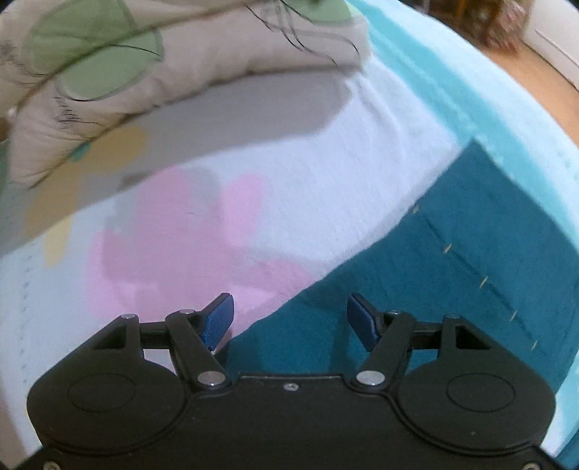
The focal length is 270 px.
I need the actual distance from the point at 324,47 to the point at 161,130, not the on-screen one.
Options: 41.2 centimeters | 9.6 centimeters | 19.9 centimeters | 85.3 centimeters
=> 19.9 centimeters
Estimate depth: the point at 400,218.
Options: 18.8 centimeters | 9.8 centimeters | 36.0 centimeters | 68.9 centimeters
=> 18.8 centimeters
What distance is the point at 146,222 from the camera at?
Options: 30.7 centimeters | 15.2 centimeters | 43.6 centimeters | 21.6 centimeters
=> 21.6 centimeters
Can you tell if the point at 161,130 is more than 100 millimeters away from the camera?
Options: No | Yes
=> Yes
